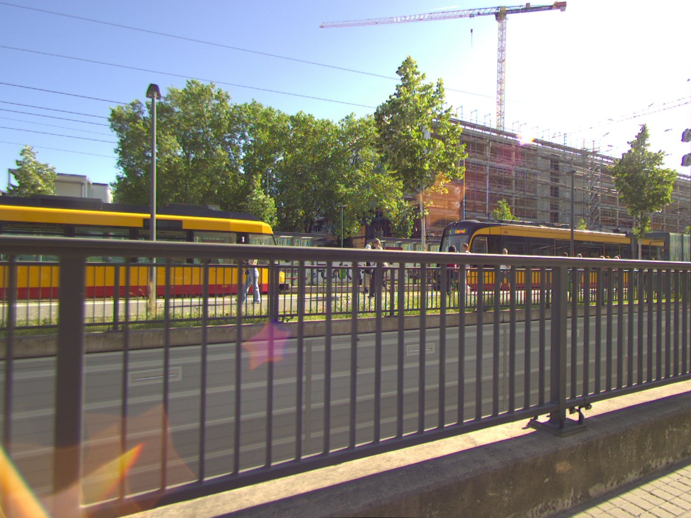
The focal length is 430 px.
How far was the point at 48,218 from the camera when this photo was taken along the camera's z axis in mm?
14102

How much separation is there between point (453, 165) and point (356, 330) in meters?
4.84

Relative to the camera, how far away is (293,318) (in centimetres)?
809

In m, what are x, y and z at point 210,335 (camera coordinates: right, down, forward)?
(-2.18, 1.20, 7.08)

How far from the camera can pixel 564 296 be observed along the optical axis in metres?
2.53

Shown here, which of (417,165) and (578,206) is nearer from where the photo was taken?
(417,165)

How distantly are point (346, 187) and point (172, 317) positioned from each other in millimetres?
33547

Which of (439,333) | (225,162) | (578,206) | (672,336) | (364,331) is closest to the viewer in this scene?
(672,336)

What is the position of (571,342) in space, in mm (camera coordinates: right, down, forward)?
(6127, 2180, 11115)

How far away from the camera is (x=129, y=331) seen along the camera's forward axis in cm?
662

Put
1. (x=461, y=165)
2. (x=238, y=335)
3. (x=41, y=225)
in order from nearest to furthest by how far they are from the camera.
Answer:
(x=238, y=335)
(x=461, y=165)
(x=41, y=225)

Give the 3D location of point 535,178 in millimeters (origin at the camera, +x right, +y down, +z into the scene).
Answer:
(28712, -11644, 62366)

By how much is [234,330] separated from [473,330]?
5.34m

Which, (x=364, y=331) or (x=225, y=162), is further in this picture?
(x=225, y=162)

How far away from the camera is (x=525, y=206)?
205 ft

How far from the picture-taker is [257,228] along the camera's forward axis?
56.1 ft

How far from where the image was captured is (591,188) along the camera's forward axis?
6717 cm

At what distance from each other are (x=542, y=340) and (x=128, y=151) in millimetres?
44500

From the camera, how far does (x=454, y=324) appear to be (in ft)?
30.6

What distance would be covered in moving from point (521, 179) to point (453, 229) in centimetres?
5453

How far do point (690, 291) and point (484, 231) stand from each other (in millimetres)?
15603

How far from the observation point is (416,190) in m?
10.7
